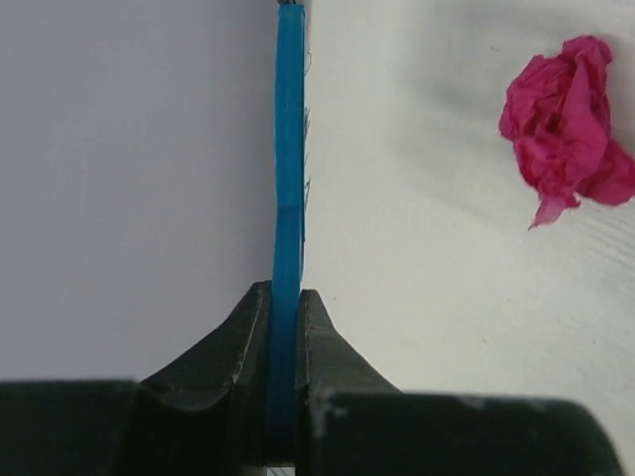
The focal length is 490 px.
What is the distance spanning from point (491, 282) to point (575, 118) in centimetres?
11.4

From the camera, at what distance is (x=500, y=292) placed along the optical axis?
283mm

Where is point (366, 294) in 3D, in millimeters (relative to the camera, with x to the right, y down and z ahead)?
(37, 44, 376)

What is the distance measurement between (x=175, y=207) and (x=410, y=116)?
0.207 metres

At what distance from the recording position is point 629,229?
0.722 ft

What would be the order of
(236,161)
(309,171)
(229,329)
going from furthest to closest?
(236,161) → (309,171) → (229,329)

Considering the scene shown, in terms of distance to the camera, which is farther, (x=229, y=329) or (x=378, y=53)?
(x=378, y=53)

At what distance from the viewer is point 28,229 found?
326 mm

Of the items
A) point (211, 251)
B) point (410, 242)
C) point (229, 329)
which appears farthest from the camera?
point (211, 251)

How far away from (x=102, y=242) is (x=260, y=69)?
18.5 centimetres

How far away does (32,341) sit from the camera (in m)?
0.364

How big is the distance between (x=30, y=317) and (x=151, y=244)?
105 millimetres

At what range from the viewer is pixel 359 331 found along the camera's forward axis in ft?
1.298

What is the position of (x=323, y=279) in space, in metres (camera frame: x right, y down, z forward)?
(0.005, 0.036, 0.414)

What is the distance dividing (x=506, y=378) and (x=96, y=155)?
1.012 feet

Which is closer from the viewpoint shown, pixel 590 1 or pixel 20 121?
pixel 590 1

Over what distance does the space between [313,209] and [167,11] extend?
0.581ft

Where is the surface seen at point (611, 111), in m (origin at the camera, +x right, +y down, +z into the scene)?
(0.126, -0.055, 0.210)

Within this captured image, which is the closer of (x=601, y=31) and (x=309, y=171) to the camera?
(x=601, y=31)

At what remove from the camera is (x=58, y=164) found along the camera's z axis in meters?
0.320

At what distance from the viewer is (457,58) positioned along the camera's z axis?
25.8 cm

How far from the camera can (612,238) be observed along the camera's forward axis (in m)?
0.227

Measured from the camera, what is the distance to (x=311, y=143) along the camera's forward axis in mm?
370
